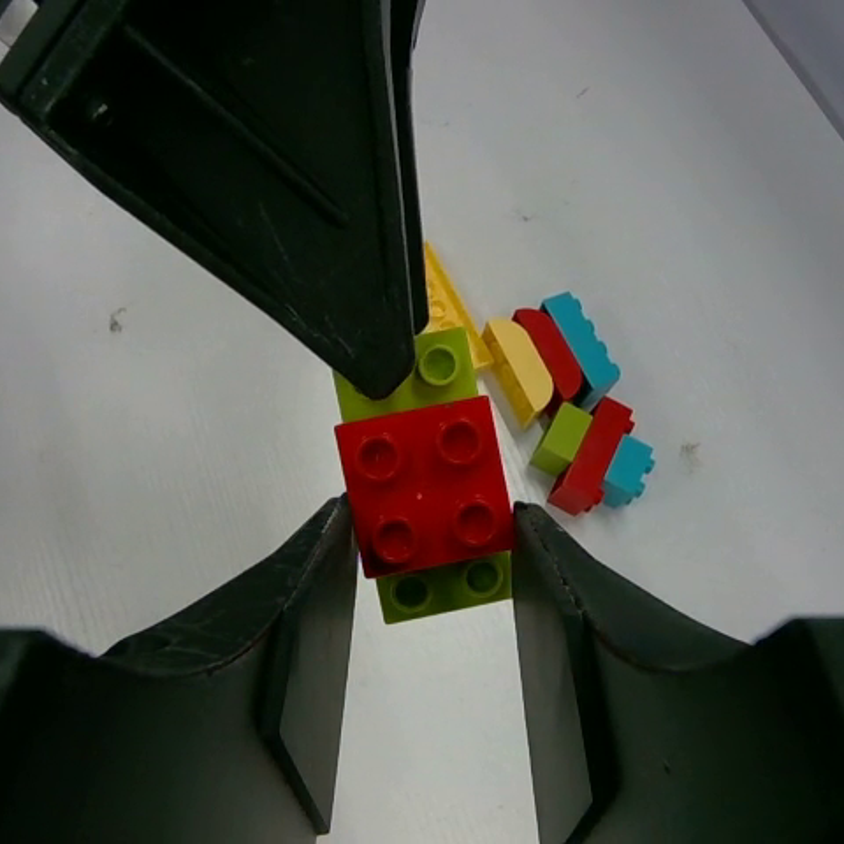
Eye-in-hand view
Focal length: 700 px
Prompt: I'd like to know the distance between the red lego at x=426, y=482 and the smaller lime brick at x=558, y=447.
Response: ~25.7 cm

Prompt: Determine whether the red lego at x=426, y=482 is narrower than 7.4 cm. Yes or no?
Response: Yes

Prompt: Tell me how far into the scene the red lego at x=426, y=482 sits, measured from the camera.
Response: ~13.5 cm

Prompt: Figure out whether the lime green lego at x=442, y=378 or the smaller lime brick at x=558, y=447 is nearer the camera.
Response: The lime green lego

